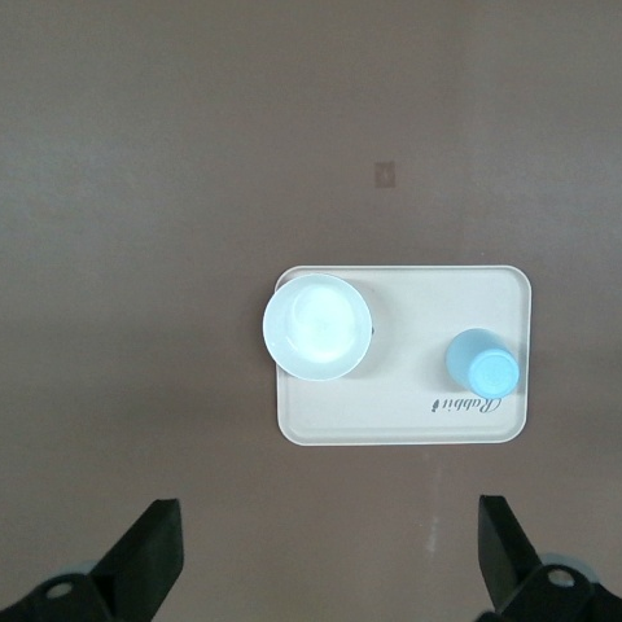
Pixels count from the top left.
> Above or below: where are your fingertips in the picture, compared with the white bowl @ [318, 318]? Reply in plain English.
The fingertips appear below the white bowl @ [318, 318] in the picture.
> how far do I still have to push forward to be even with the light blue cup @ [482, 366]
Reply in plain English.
About 36.5 cm along the axis.
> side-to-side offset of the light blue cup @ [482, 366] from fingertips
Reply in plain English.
I'd say 13.4 cm right.
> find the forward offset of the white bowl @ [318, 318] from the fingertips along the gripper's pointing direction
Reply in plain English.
It's 42.0 cm.
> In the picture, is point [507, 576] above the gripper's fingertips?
No.
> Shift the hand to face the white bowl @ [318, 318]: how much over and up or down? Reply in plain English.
I'd say 4.4 cm left and 2.4 cm up.
